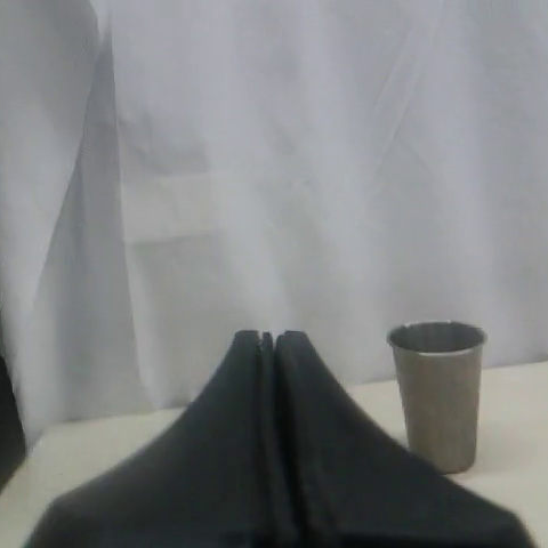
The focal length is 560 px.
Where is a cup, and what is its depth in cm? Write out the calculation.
Pixel: (437, 393)
Edges: (401, 397), (478, 397)
Size in pixels = 478 − 401 = 77 px
Physical size ≈ 6.9 cm
Distance from the camera = focal length × physical size / size in pixels = 560 × 6.9 / 77 = 50.2 cm
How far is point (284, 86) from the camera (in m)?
0.649
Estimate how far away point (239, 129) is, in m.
0.653
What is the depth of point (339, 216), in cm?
68.4
